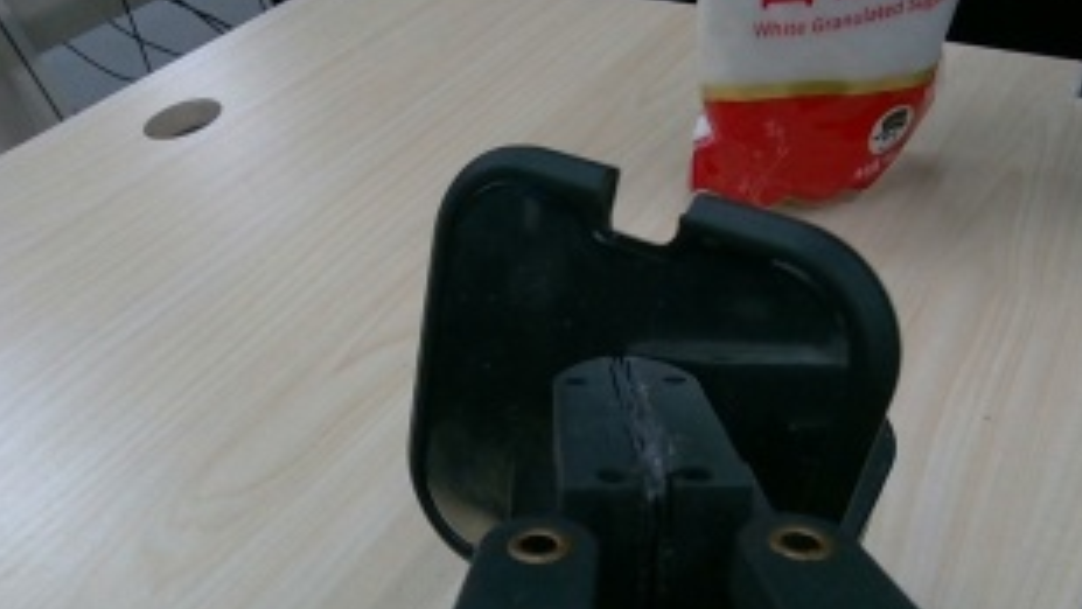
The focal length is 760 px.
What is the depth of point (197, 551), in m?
0.249
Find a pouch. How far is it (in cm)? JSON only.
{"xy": [824, 68], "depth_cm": 28.6}
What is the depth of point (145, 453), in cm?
28.0
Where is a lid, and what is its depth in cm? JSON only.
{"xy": [660, 299], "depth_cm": 11.4}
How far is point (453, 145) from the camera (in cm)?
41.2
